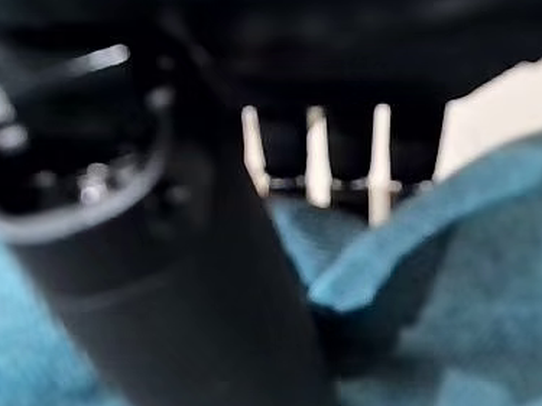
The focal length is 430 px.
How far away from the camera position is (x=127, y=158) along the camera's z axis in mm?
77

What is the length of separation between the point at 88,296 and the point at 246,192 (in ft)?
0.097

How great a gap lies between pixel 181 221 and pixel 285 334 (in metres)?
0.038

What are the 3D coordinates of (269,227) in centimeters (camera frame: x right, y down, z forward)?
(0.0, 0.5, 8.7)

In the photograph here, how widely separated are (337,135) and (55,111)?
8.5 cm

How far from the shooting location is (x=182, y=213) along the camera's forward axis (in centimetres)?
7.0

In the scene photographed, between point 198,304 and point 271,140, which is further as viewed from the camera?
point 271,140

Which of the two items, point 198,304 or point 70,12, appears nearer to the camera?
point 70,12

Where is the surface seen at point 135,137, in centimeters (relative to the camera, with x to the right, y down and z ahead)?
(-2.2, -1.1, 7.5)

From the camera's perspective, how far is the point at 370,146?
0.474ft

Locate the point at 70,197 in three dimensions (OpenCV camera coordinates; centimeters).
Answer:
(-3.2, -0.1, 7.7)

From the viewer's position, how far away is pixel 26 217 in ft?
0.235

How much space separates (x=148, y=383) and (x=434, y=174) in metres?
0.098

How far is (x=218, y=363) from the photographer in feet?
0.286

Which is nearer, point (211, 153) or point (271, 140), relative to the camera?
point (211, 153)

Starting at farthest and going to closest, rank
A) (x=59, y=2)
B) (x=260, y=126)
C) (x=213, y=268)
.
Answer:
(x=260, y=126) → (x=213, y=268) → (x=59, y=2)

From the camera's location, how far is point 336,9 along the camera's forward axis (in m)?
0.053

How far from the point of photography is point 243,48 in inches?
2.40

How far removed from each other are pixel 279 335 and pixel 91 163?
49 millimetres

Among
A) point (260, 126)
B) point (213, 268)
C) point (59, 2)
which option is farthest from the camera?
point (260, 126)

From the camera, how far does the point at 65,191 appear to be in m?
0.078

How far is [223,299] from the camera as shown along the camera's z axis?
0.080m
